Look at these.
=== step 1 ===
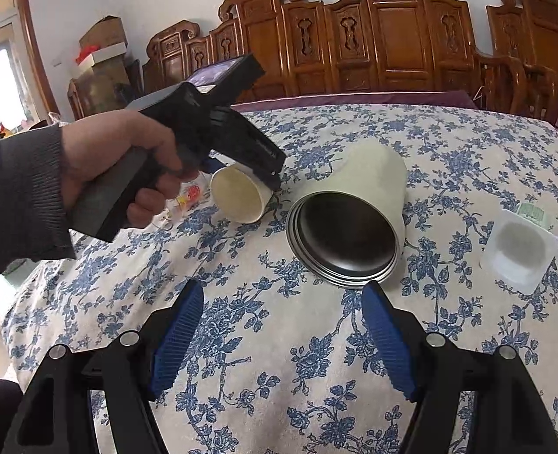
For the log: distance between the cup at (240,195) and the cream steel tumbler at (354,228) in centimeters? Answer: About 13.4cm.
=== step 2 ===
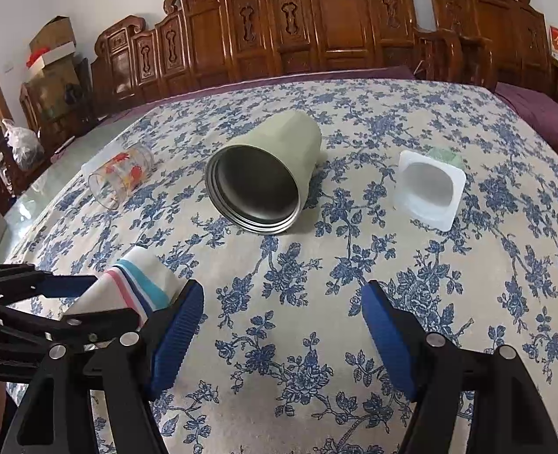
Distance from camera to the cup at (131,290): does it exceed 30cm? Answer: No.
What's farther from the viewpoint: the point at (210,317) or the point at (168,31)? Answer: The point at (168,31).
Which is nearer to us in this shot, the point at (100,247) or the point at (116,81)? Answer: The point at (100,247).
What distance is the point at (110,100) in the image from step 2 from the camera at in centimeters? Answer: About 150.4cm.
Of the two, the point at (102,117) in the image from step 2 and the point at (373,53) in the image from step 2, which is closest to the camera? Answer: The point at (373,53) in the image from step 2.
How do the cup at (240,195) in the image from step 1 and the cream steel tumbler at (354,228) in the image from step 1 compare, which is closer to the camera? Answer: The cream steel tumbler.
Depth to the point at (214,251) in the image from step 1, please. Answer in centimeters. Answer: About 29.4cm.
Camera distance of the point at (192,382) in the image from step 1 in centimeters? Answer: About 17.8cm.
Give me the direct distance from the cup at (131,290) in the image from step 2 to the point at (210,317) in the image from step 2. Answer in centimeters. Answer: About 6.5cm.
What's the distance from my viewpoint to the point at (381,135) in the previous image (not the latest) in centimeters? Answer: About 43.1cm.
